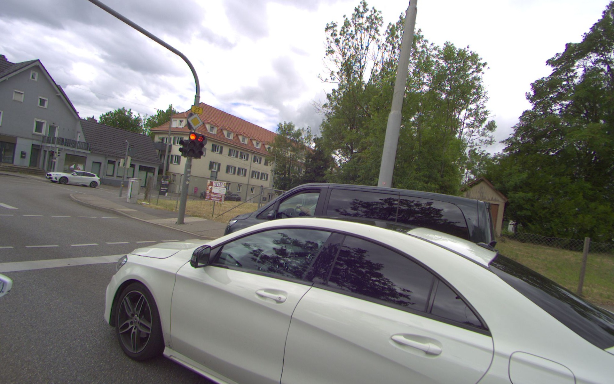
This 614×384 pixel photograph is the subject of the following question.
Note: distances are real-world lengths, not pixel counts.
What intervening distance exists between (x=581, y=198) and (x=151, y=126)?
62502 millimetres

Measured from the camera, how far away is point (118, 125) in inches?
1967

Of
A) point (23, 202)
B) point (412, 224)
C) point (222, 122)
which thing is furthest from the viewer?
point (222, 122)

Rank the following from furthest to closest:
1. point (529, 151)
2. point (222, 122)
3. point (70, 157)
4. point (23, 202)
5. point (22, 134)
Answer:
point (222, 122) > point (70, 157) > point (22, 134) > point (529, 151) > point (23, 202)

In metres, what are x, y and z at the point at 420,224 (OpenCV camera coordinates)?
(0.82, 0.17, 2.30)

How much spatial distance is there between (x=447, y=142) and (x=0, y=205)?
1518 cm

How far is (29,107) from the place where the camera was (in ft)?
114

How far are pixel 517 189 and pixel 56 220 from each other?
23.8m

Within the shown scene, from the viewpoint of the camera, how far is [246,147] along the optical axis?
58.4 metres

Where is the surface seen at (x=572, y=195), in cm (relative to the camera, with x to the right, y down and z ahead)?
(1606, -32, 1920)

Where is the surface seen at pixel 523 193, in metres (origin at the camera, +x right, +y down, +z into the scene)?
(13.60, -0.43, 20.00)

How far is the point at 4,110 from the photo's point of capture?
33.0m

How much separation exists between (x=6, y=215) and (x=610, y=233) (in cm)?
2878

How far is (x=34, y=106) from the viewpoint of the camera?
115 feet

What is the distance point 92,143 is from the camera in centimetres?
3758

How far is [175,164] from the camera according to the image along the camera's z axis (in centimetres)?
5017

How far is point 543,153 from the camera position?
2051 centimetres

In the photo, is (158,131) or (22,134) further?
(158,131)

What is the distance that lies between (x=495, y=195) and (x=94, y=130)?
1714 inches

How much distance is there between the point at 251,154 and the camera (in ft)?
198

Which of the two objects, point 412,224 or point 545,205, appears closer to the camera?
point 412,224

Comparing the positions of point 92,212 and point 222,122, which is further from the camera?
point 222,122

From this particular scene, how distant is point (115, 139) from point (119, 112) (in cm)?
1090
